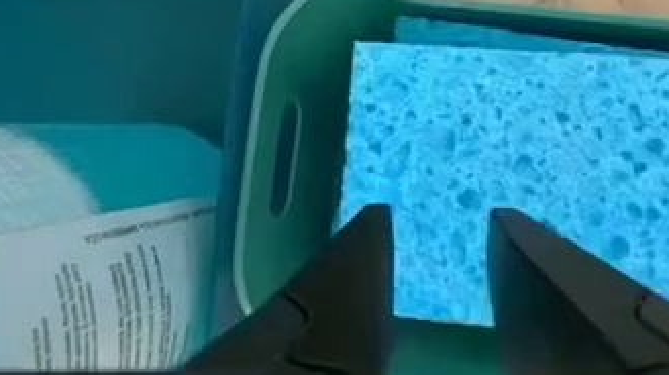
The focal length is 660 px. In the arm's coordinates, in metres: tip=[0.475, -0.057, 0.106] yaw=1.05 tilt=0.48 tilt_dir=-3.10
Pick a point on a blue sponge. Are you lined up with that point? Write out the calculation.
Blue sponge: at (655, 153)
Where the gripper would land: (478, 218)
Offset right in the image ≈ 0.037 m
Offset up in the image ≈ 0.014 m
Image right, in the arm's axes = (cos(yaw), sin(yaw)) = (cos(1.05), sin(1.05)) = (0.498, 0.867)
Image up, in the arm's axes = (-sin(yaw), cos(yaw)) = (-0.867, 0.498)
Move = offset right × image right + offset up × image up = 0.037 × (0.498, 0.867) + 0.014 × (-0.867, 0.498) = (0.006, 0.039) m
Goal = tip + move = (0.475, -0.057) + (0.006, 0.039) = (0.481, -0.018) m
Length of the move = √(0.006² + 0.039²) = 0.039 m
Lined up (within 0.02 m)? 0.039 ≥ 0.02, so no
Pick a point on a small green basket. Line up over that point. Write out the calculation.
Small green basket: at (447, 373)
Where the gripper would land: (478, 218)
Offset right in the image ≈ -0.012 m
Offset up in the image ≈ -0.043 m
Image right, in the arm's axes = (cos(yaw), sin(yaw)) = (cos(1.05), sin(1.05)) = (0.498, 0.867)
Image up, in the arm's axes = (-sin(yaw), cos(yaw)) = (-0.867, 0.498)
Move = offset right × image right + offset up × image up = -0.012 × (0.498, 0.867) + (-0.043) × (-0.867, 0.498) = (0.031, -0.032) m
Goal = tip + move = (0.475, -0.057) + (0.031, -0.032) = (0.506, -0.089) m
Length of the move = √(0.031² + (-0.032)²) = 0.045 m
Lined up already (within 0.02 m)? 0.045 ≥ 0.02, so no
